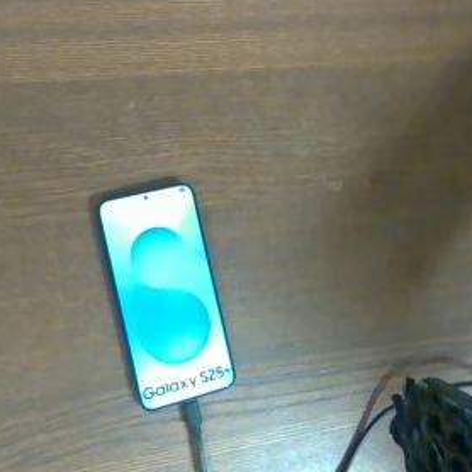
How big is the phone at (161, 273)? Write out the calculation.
Real span: about 15.6 cm
Edge pixels: (143, 192), (190, 397)
Span in the image = sqrt((190 - 143)^2 + (397 - 192)^2) = 210 px
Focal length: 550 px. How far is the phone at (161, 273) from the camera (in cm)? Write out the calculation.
Depth = focal length * real span / span in the image = 550 * 15.6 / 210 = 40.9 cm
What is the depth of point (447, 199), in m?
0.487
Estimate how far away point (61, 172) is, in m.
0.412
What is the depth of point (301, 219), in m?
0.452
